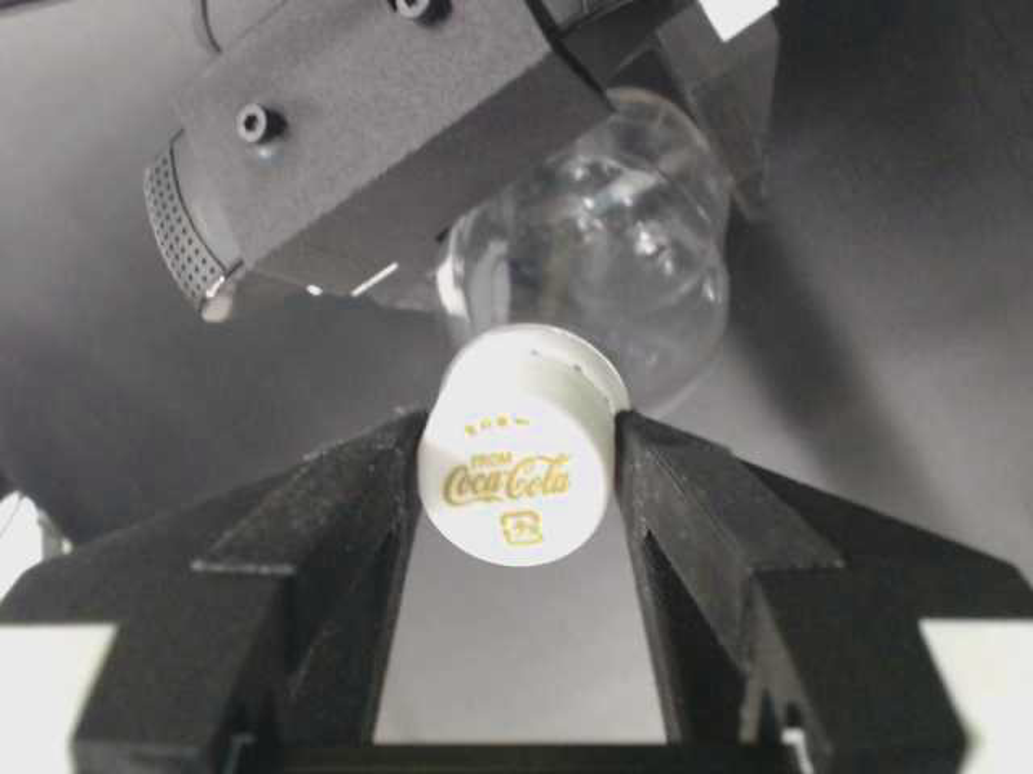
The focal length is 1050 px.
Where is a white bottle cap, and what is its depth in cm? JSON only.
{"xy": [514, 486], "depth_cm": 17.0}
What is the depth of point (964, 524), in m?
0.342
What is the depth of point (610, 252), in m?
0.211
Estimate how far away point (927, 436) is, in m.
0.334
